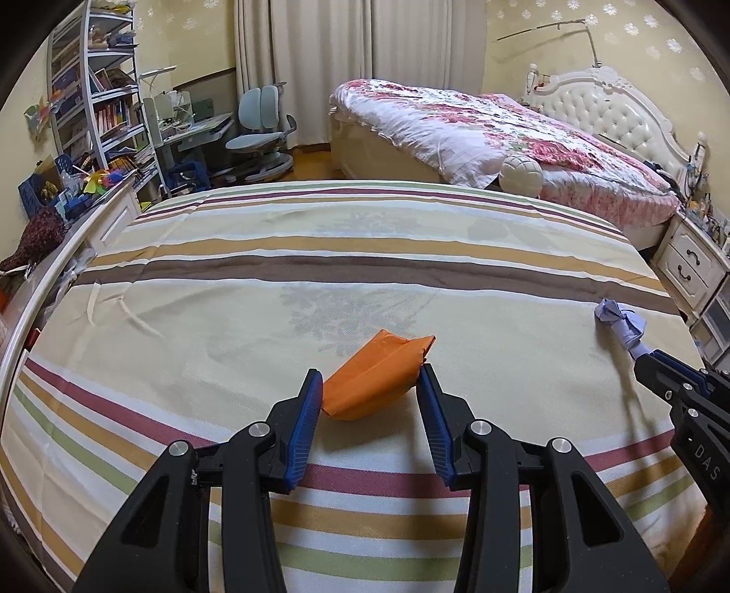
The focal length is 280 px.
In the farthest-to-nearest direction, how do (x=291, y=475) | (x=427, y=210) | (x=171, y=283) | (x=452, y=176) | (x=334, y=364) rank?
(x=452, y=176), (x=427, y=210), (x=171, y=283), (x=334, y=364), (x=291, y=475)

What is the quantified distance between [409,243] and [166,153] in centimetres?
194.1

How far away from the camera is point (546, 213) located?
283 mm

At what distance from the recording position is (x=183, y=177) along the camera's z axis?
137.7 centimetres

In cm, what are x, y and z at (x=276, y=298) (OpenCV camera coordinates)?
(-6.3, -0.6, 18.5)

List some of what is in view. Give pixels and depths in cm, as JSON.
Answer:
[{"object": "desk", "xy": [196, 132], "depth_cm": 128.4}, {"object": "floral cover", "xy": [502, 132], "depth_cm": 59.1}, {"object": "orange folded paper", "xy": [365, 387], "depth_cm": 11.2}, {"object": "striped bedspread", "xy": [365, 255], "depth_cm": 21.6}]

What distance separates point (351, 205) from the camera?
0.28m

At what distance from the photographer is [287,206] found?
0.28 meters

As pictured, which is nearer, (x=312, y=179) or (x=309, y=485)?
(x=309, y=485)

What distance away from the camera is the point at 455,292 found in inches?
7.35

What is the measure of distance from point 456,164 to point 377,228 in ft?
1.30

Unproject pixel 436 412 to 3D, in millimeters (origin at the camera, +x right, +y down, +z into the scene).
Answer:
(23, 35, 87)

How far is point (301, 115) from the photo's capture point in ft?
6.82

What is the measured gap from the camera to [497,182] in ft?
1.59

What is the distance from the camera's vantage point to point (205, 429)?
0.12m

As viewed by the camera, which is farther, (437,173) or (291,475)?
(437,173)

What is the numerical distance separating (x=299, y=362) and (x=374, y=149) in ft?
3.66

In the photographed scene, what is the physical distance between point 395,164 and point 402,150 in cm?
13.1
